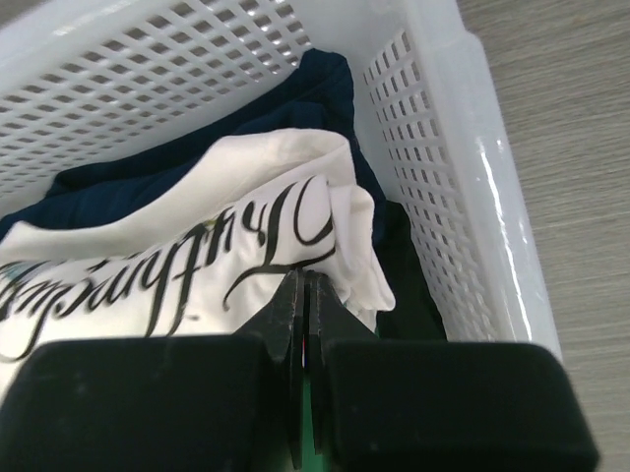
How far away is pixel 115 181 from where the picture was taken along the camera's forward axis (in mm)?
208

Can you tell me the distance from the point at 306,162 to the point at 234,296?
0.06 metres

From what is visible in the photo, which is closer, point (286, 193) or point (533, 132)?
point (286, 193)

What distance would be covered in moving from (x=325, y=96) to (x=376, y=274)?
0.09 metres

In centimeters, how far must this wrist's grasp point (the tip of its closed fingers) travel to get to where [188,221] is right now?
7.1

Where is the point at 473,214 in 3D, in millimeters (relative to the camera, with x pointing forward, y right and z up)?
(133, 54, 7)

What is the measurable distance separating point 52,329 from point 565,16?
282 millimetres

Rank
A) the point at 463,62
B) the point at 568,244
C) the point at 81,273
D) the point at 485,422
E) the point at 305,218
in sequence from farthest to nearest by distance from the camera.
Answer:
the point at 568,244
the point at 81,273
the point at 305,218
the point at 463,62
the point at 485,422

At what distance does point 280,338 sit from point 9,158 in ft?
0.67

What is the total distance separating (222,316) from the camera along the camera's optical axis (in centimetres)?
14.0

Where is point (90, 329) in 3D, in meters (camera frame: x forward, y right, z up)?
(0.151, -0.090, -0.037)

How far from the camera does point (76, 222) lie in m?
0.20

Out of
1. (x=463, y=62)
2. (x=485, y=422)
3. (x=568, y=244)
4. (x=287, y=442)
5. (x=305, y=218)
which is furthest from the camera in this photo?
(x=568, y=244)

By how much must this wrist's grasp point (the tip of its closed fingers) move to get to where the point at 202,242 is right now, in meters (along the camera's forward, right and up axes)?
(0.002, -0.042, 0.015)

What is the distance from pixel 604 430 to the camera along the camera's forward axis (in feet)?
0.86

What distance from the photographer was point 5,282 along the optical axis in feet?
0.59

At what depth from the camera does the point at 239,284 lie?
0.14 meters

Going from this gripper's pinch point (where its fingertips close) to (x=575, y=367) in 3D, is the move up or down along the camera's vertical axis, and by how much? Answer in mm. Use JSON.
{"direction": "down", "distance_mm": 69}

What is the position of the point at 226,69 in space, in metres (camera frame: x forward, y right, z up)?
(0.185, -0.043, 0.080)

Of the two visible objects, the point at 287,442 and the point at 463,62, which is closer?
the point at 287,442

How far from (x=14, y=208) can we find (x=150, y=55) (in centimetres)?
19.3

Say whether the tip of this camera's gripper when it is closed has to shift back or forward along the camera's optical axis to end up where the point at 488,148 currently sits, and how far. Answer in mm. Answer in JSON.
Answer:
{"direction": "back", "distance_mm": 27}

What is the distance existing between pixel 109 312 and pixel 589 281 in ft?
0.86

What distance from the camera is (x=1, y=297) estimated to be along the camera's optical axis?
173 mm

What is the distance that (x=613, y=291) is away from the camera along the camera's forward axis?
23.4cm

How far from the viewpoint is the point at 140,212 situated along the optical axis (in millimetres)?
181
